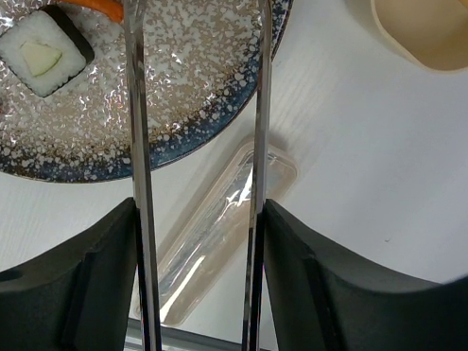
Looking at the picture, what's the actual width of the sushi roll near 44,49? roughly 4.4 centimetres
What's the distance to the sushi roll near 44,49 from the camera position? roughly 20.8 centimetres
